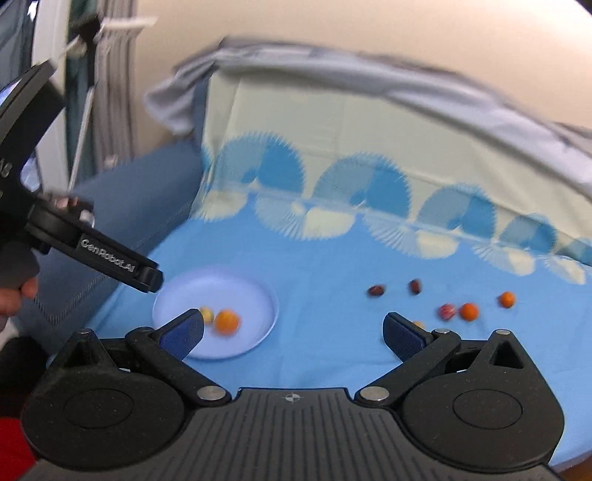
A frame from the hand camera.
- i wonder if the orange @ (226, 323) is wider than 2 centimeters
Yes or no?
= yes
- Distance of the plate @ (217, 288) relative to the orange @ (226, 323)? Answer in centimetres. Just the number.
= 10.7
